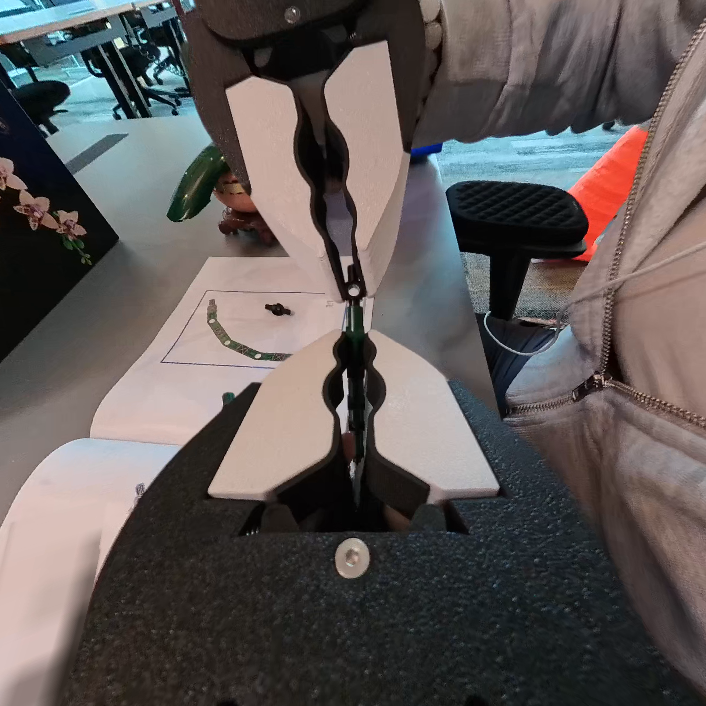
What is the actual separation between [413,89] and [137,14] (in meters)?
3.604

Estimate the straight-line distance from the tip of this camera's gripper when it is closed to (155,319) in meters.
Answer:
0.208

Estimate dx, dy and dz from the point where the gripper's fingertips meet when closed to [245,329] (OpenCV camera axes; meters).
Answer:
(-0.088, -0.010, 0.099)

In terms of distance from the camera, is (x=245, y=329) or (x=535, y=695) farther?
(x=245, y=329)

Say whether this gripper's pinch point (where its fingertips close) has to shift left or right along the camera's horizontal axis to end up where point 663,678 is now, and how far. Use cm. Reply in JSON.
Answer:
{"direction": "right", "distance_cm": 4.2}

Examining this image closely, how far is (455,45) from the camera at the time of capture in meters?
0.188

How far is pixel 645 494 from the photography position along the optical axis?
11.9cm

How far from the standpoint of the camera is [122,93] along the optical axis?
2375mm

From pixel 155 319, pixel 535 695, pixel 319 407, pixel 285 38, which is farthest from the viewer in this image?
pixel 155 319

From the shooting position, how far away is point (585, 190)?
1.114 meters

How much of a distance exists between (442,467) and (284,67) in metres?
0.162

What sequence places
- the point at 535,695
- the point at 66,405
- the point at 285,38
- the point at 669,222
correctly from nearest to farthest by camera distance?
1. the point at 535,695
2. the point at 285,38
3. the point at 669,222
4. the point at 66,405

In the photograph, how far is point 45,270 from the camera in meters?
0.267

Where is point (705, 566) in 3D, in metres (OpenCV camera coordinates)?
(0.120, 0.073, 0.101)

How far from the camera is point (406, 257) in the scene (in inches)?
11.18

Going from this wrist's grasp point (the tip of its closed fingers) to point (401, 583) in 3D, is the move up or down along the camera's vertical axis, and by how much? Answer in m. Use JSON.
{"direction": "down", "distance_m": 0.045}

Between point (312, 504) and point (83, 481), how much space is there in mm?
174

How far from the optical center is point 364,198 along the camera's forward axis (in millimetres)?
113

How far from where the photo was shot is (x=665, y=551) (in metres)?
0.114

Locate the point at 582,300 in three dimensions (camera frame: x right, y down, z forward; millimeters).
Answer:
(147, -33, 190)

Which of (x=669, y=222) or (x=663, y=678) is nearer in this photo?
(x=663, y=678)

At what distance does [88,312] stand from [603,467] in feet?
1.334

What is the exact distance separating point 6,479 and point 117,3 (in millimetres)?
3275

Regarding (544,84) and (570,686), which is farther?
(544,84)

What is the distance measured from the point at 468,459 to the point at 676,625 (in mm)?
141

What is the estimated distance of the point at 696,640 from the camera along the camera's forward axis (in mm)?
110

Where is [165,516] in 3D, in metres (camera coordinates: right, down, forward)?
(-0.038, 0.033, 0.060)
